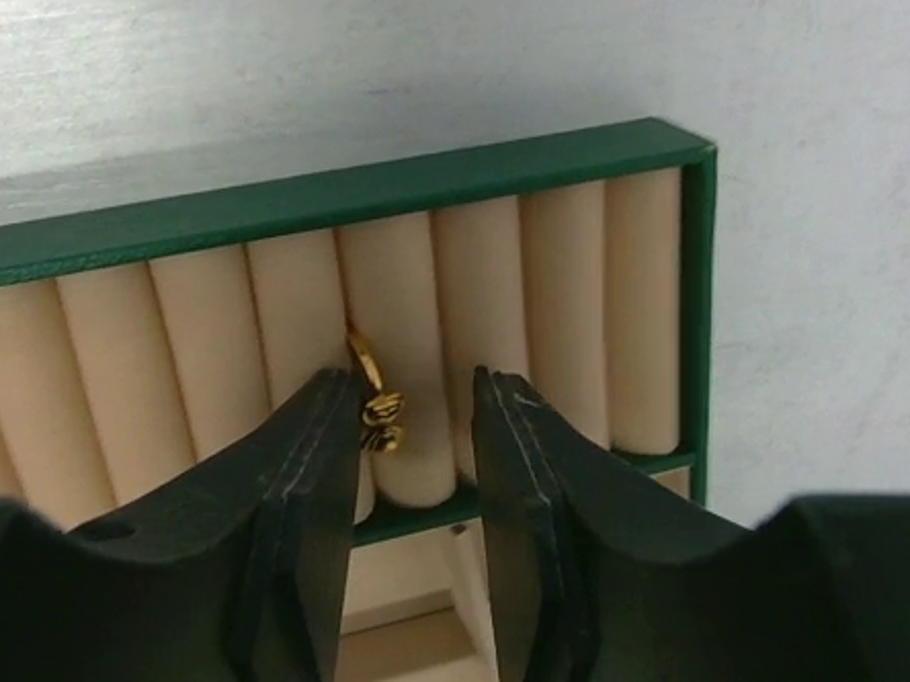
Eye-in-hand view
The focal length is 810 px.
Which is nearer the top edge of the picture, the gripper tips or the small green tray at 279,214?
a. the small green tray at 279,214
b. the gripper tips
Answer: a.
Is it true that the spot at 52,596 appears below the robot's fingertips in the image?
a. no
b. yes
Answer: b.
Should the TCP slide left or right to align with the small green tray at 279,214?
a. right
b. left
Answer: b.
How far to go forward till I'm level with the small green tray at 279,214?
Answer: 0.8 centimeters
